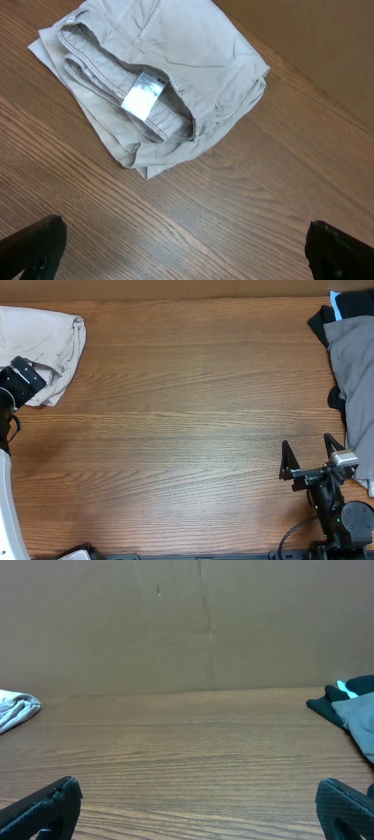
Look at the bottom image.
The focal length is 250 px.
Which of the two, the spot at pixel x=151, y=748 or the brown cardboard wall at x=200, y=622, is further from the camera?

The brown cardboard wall at x=200, y=622

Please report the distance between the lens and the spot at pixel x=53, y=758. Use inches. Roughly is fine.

Roughly 19 inches

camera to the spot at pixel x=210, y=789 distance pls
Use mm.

Roughly 343 millimeters

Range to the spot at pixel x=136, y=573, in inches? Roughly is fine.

Roughly 22 inches

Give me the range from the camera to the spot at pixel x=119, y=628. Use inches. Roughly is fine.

Roughly 25 inches

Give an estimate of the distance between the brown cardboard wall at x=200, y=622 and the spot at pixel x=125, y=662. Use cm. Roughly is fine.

Roughly 23 centimeters

